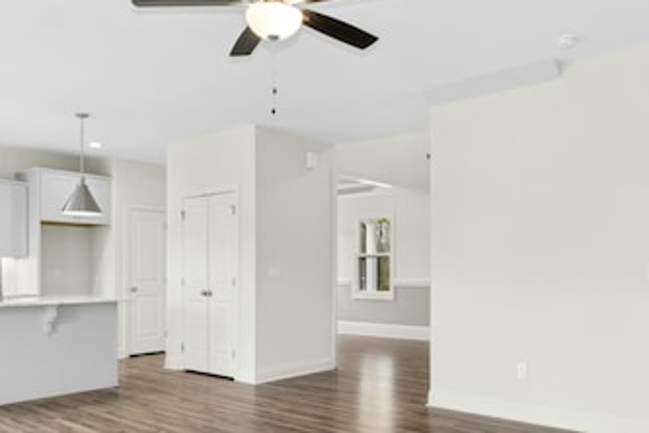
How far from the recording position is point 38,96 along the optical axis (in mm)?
5575

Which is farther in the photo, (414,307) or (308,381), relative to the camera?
(414,307)

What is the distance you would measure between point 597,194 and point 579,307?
0.85 metres

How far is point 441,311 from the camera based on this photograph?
17.2ft

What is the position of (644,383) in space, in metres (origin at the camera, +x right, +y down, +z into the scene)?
(2.24, 1.18, 4.21)

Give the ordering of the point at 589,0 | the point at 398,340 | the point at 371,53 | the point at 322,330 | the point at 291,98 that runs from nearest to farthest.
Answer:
the point at 589,0 < the point at 371,53 < the point at 291,98 < the point at 322,330 < the point at 398,340

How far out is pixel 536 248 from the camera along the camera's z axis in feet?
15.8

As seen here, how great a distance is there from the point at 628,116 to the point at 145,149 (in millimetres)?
5637

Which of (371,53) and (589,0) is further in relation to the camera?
(371,53)

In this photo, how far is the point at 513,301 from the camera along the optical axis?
488 centimetres

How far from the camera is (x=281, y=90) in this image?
5.41 meters

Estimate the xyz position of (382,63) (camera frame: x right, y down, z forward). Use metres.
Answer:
(0.44, -1.14, 4.73)

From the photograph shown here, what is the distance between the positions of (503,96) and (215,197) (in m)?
3.35

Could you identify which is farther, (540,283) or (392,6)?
(540,283)

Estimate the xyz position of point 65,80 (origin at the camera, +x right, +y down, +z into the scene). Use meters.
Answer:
(-2.17, -1.11, 5.14)

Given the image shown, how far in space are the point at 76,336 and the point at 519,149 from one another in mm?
4445

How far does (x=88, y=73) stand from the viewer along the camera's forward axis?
4950 mm

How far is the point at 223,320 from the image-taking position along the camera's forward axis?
6.68 metres

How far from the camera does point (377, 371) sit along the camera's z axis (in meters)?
7.07

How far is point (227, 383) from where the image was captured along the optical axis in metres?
6.31

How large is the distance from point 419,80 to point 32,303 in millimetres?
3937

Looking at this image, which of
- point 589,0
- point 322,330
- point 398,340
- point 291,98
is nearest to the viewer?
point 589,0

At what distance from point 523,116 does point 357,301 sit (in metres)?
6.90
